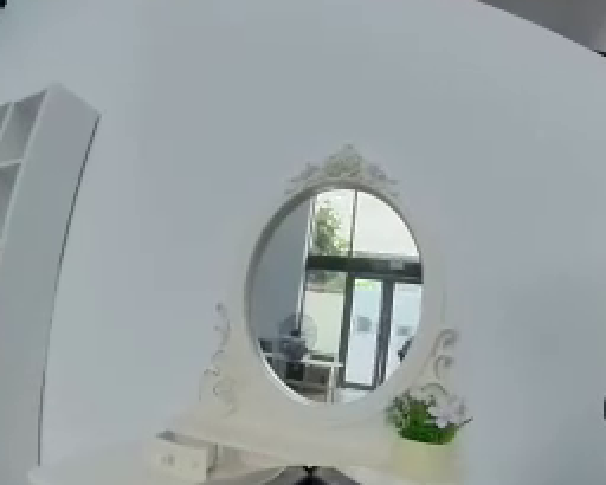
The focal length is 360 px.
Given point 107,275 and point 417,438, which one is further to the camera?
point 107,275

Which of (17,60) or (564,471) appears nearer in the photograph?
(564,471)

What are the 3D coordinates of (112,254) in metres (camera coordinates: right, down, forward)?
(-0.669, 0.030, 1.182)

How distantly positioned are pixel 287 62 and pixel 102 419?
135.6cm

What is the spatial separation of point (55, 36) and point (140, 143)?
1366 millimetres

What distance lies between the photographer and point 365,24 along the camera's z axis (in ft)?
3.706

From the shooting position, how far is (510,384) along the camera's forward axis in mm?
710

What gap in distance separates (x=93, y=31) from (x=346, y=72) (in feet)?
4.947

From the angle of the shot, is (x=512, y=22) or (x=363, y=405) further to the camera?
(x=512, y=22)

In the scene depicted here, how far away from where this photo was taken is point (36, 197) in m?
1.161

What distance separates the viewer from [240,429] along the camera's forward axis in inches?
33.55

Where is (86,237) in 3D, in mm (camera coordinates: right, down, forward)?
(-819, -34, 1253)

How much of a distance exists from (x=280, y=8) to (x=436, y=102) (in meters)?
0.743

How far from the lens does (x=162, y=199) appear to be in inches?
45.82

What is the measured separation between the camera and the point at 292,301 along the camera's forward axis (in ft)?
3.095

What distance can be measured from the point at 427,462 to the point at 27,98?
1.841 m

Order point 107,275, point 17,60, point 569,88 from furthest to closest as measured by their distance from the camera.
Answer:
point 17,60 → point 107,275 → point 569,88

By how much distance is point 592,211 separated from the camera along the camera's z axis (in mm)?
782

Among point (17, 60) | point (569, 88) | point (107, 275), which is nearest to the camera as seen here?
point (569, 88)

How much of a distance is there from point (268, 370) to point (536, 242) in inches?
29.89

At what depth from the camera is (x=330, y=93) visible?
3.529 feet

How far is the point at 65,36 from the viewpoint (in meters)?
1.769

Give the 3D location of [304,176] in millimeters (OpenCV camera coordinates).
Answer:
(3, -183, 981)
